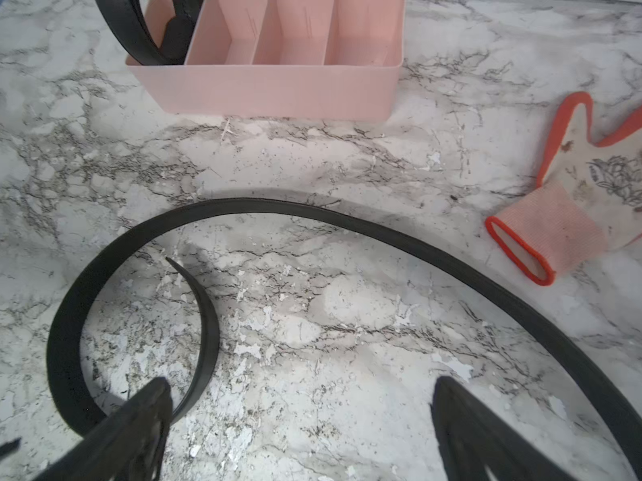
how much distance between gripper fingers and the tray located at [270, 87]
Measured from the fingertips, the tray located at [270, 87] is 28 cm away.
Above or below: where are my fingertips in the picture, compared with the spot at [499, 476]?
In the picture, the fingertips are above the spot at [499, 476].
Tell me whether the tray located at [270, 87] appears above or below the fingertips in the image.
The tray located at [270, 87] appears above the fingertips in the image.
